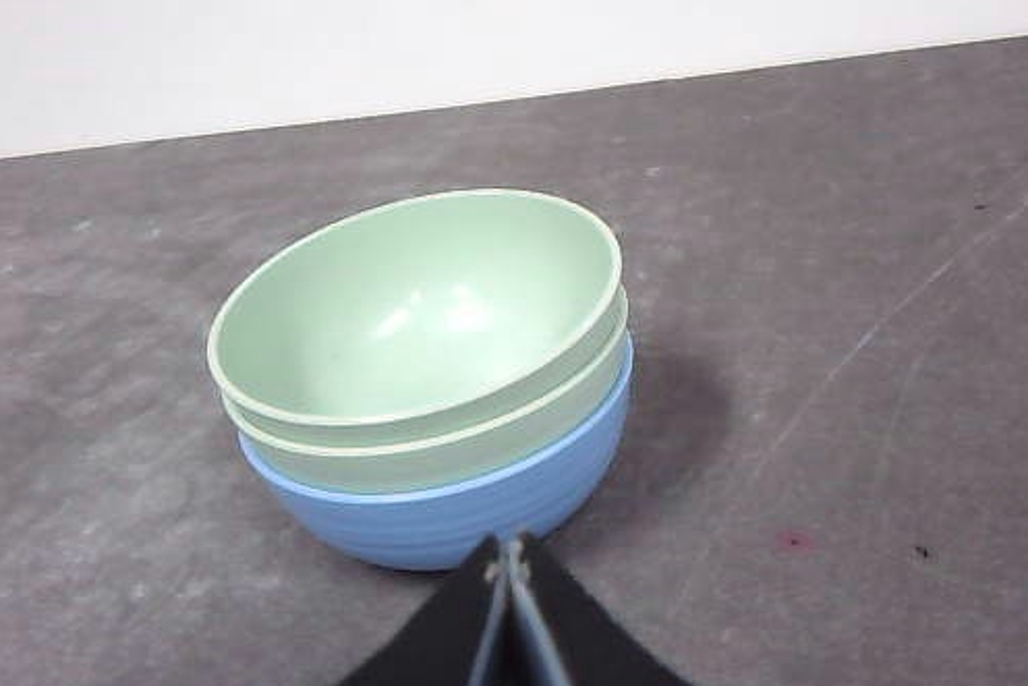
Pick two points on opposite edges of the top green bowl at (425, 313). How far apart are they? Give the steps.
True size ~ 12.7 cm
Edges: (214, 377), (618, 259)
Size in the image = sqrt((618 - 214)**2 + (377 - 259)**2) = 421 px
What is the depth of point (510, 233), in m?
0.34
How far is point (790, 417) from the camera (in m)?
0.35
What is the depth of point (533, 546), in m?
0.12
